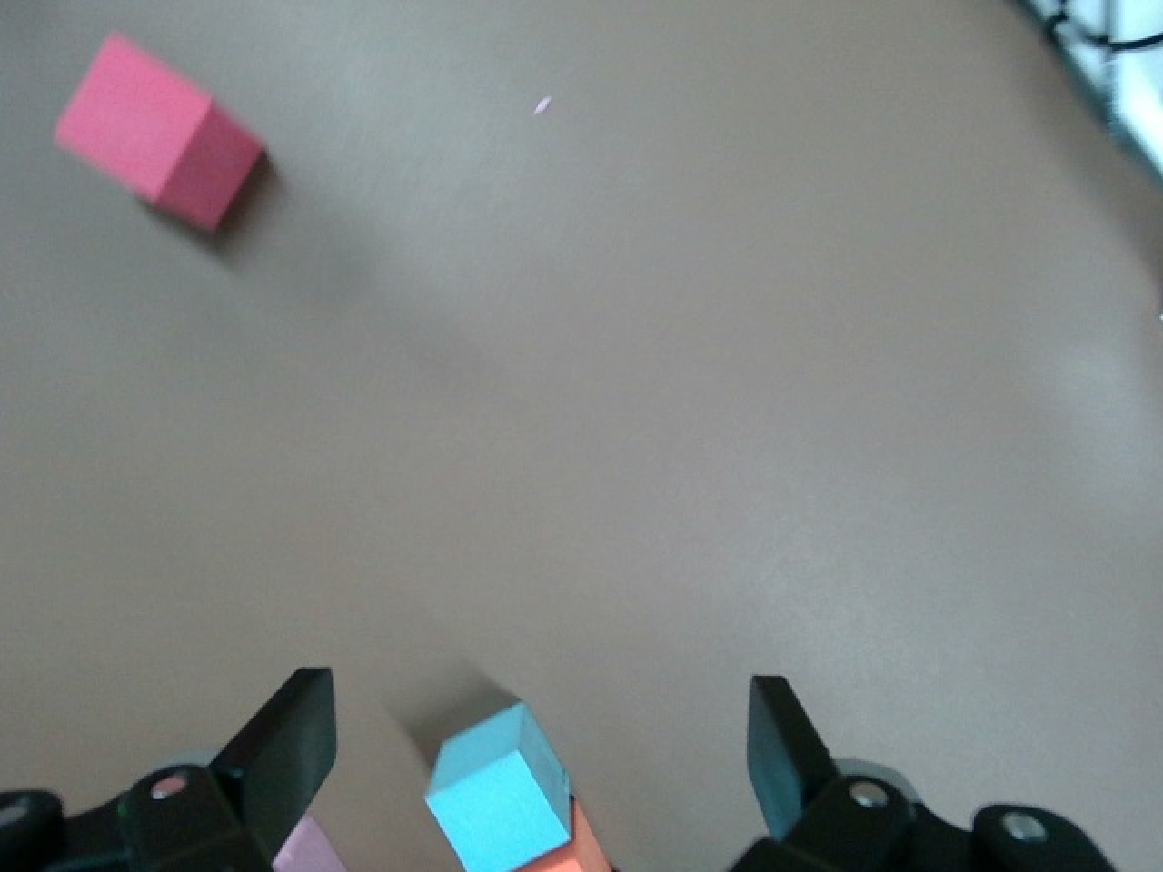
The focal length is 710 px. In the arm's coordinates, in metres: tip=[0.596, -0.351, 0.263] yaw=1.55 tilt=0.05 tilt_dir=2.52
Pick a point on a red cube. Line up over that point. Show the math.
Red cube: at (159, 131)
Where the gripper would land: (559, 525)
Gap right in the image: about -0.197 m
Gap up in the image: about 0.216 m
Image right, in the arm's axes = (cos(yaw), sin(yaw)) = (cos(1.55), sin(1.55)) = (0.021, 1.000)
Image up, in the arm's axes = (-sin(yaw), cos(yaw)) = (-1.000, 0.021)
Move = gap right * image right + gap up * image up = -0.197 * (0.021, 1.000) + 0.216 * (-1.000, 0.021) = (-0.220, -0.192) m
Goal = tip + move = (0.596, -0.351) + (-0.220, -0.192) = (0.376, -0.543) m
Distance to move = sqrt((-0.220)^2 + (-0.192)^2) = 0.292 m
Lined up already (within 0.02 m)? 0.292 >= 0.02, so no
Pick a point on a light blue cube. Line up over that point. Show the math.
Light blue cube: at (497, 792)
Where the gripper would land: (559, 525)
Gap right in the image: about -0.036 m
Gap up in the image: about -0.132 m
Image right, in the arm's axes = (cos(yaw), sin(yaw)) = (cos(1.55), sin(1.55)) = (0.021, 1.000)
Image up, in the arm's axes = (-sin(yaw), cos(yaw)) = (-1.000, 0.021)
Move = gap right * image right + gap up * image up = -0.036 * (0.021, 1.000) + (-0.132) * (-1.000, 0.021) = (0.131, -0.039) m
Goal = tip + move = (0.596, -0.351) + (0.131, -0.039) = (0.727, -0.390) m
Distance to move = sqrt(0.131^2 + (-0.039)^2) = 0.137 m
Lined up already (within 0.02 m)? 0.137 >= 0.02, so no
